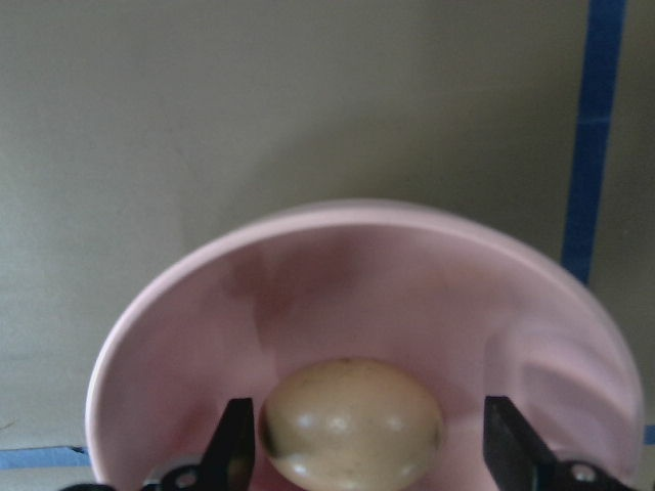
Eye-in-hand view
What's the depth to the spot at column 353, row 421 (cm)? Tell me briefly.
Close to 13.9 cm.

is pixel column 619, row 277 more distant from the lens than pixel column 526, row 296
Yes.

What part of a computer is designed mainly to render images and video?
The graphics card (GPU)

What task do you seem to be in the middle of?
Picking up or placing a rounded object

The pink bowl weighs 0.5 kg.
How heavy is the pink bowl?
0.5 kg

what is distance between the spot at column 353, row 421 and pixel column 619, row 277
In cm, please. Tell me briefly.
It comes to 9.9 cm.

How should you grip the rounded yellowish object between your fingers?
Close your fingers gently around its sides so it isn't squashed or dropped.

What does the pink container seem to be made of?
It looks like it's made of smooth plastic.

